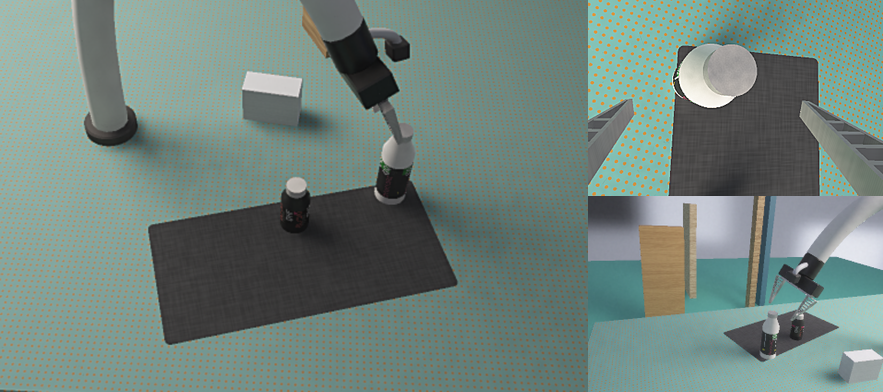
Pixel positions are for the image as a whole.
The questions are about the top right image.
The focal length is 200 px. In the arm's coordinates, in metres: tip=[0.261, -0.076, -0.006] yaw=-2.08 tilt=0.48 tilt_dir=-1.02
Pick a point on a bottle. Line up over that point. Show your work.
Bottle: at (718, 73)
Where the gripper would land: (701, 102)
Gap right in the image ≈ 0.002 m
Gap up in the image ≈ 0.018 m
Image right, in the arm's axes = (cos(yaw), sin(yaw)) = (cos(-2.08), sin(-2.08)) = (-0.487, -0.873)
Image up, in the arm's axes = (-sin(yaw), cos(yaw)) = (0.873, -0.487)
Move = gap right · image right + gap up · image up = 0.002 · (-0.487, -0.873) + 0.018 · (0.873, -0.487) = (0.015, -0.011) m
Goal = tip + move = (0.261, -0.076) + (0.015, -0.011) = (0.276, -0.087) m
Distance to move = √(0.015² + (-0.011)²) = 0.019 m
Lined up already (within 0.02 m)? 0.019 < 0.02, so yes
